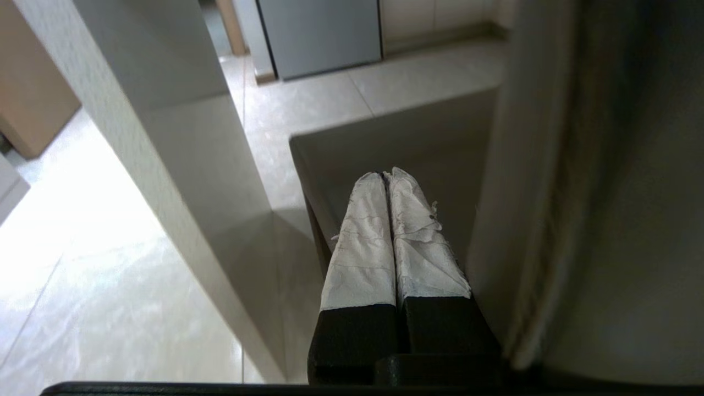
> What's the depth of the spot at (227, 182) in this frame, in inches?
about 27.2 inches
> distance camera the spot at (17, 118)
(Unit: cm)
about 170.1 centimetres
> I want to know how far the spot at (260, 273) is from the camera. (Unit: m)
about 0.782 metres
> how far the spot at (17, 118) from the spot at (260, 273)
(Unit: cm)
about 178.6 centimetres
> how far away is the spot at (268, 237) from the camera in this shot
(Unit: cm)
about 101.1 centimetres
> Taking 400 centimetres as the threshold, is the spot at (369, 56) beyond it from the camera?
no
